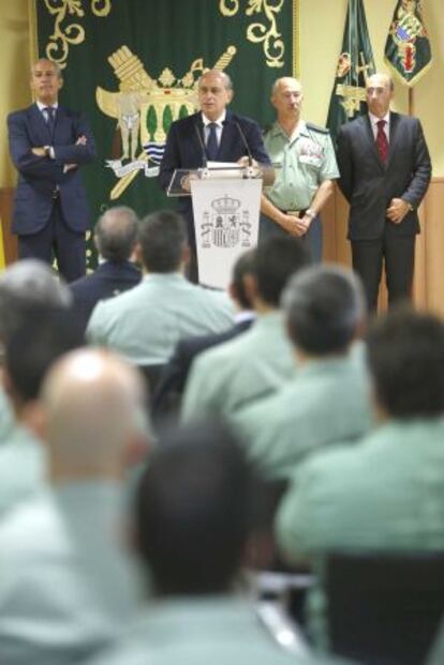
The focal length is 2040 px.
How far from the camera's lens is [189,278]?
11.0 metres

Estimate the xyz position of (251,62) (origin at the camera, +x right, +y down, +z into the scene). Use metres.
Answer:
(0.20, -1.85, 14.00)

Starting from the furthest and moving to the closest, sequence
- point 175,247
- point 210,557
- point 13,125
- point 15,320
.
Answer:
point 13,125, point 175,247, point 15,320, point 210,557

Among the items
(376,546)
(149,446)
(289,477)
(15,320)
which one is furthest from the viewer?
(15,320)

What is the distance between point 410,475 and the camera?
3446 millimetres

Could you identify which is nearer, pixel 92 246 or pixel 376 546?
pixel 376 546

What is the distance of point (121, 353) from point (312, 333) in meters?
2.27

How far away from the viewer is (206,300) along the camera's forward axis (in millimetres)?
6644

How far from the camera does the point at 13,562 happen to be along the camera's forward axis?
259 cm

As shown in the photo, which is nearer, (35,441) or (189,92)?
(35,441)

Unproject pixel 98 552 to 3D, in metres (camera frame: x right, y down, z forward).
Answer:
(-0.15, 0.27, 2.47)

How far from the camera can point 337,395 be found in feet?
13.6

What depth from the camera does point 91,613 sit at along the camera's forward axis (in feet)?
8.40

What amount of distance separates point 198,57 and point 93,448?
11.8 m

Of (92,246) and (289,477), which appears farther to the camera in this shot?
(92,246)

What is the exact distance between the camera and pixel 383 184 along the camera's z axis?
12348mm

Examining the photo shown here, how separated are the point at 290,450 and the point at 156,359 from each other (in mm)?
2415

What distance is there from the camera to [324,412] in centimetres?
410

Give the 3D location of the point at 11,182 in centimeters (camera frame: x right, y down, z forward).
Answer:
(-147, -105, 1425)

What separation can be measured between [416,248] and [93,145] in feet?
9.91

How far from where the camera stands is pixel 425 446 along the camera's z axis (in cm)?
350

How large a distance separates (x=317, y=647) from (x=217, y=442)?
159cm

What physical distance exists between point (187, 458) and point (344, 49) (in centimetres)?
1204
